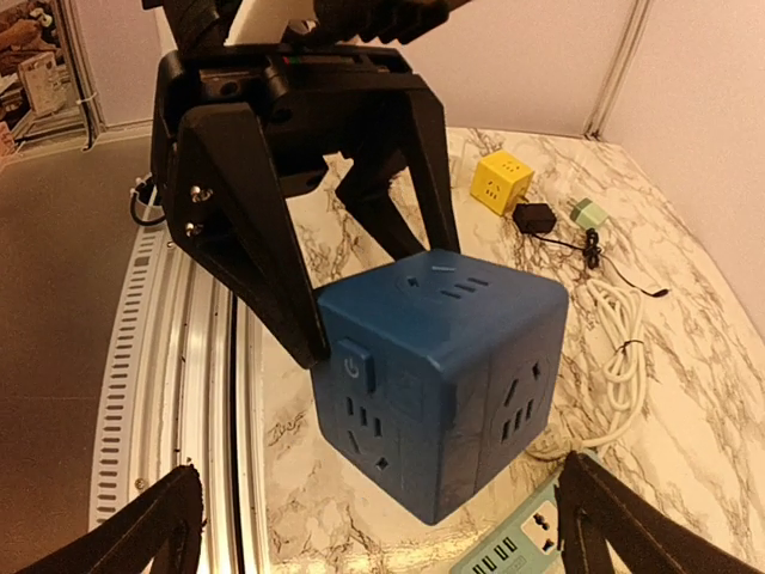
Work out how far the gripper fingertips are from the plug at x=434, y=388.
Estimated at 34 mm.
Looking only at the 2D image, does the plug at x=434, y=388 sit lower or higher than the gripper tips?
In the 2D image, the plug at x=434, y=388 appears higher than the gripper tips.
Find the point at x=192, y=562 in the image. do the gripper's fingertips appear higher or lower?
In the image, the gripper's fingertips appear higher than the point at x=192, y=562.
